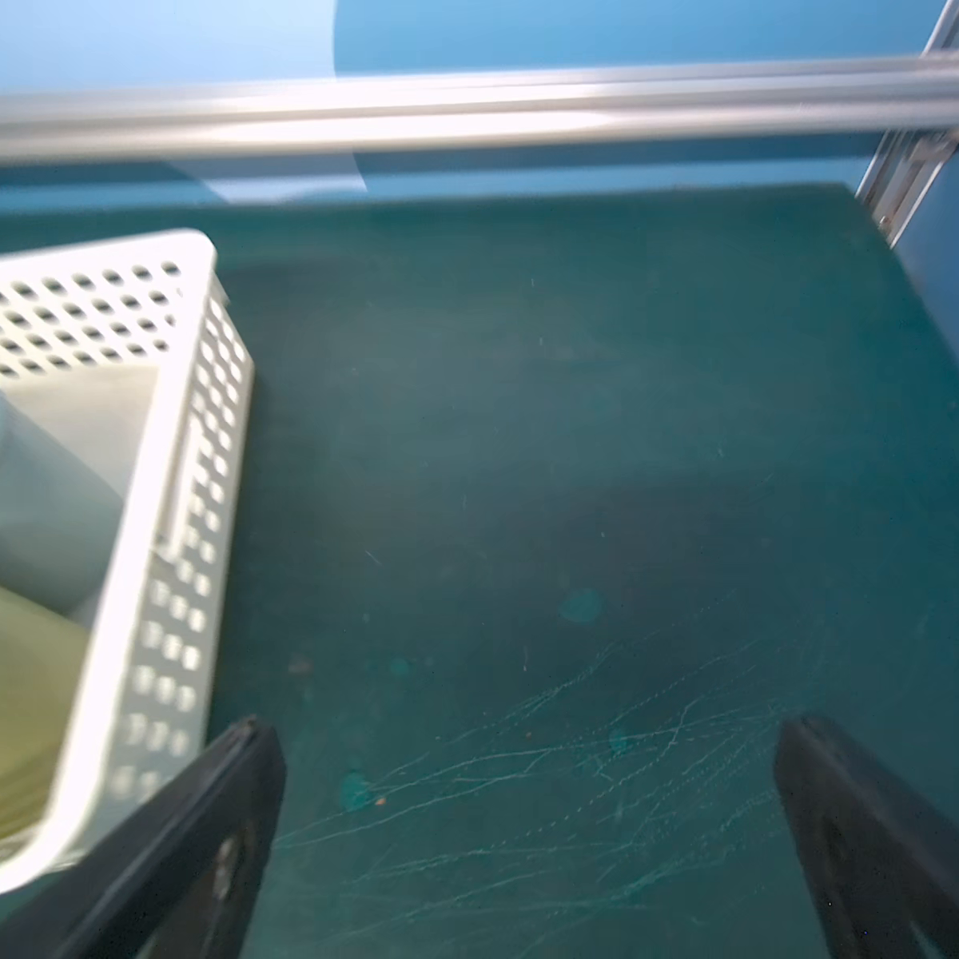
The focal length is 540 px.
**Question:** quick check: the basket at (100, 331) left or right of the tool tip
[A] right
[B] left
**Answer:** [B]

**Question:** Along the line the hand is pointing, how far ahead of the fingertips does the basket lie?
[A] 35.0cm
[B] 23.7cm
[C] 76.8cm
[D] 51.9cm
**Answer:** [B]

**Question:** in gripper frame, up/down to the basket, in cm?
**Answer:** Up by 1.3cm.

